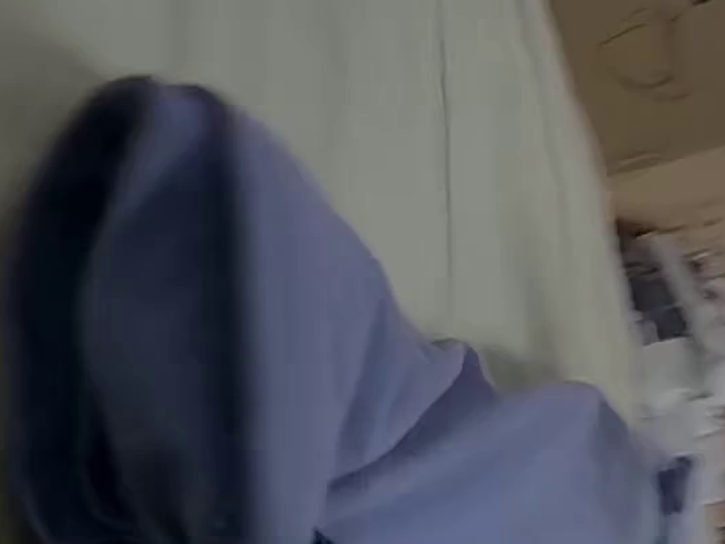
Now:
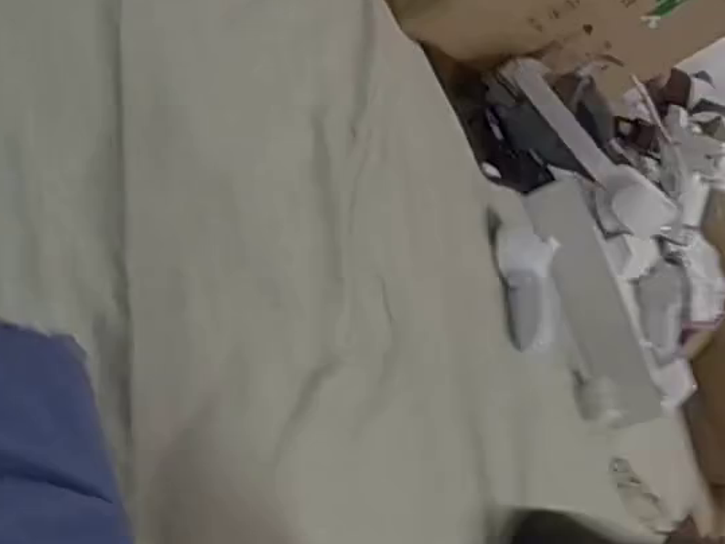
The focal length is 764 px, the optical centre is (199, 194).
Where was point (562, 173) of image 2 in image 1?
[675, 337]
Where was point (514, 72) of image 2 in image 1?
[654, 242]
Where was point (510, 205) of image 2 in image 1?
[637, 353]
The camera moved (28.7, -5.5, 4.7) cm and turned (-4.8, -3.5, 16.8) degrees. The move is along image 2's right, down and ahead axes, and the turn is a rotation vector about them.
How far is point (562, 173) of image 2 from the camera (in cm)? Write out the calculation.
Same point in image 1: (675, 337)
Lens distortion: too large to triangulate
Estimated depth ≈ 80.5 cm
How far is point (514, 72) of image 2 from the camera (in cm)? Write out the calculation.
Same point in image 1: (654, 242)
Lens distortion: too large to triangulate
Estimated depth ≈ 82.7 cm
